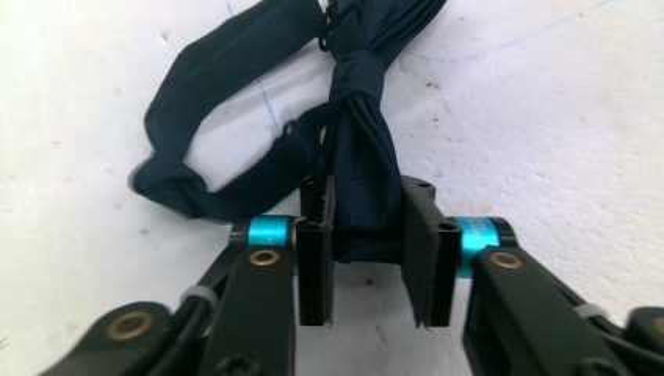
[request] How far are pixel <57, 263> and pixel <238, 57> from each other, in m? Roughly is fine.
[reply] About 0.10 metres
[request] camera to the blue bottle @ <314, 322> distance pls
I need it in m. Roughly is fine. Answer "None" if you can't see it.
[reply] None
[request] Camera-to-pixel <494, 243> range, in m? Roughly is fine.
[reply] About 0.07 metres
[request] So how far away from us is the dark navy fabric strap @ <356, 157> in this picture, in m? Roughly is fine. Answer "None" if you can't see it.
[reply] About 0.10 metres
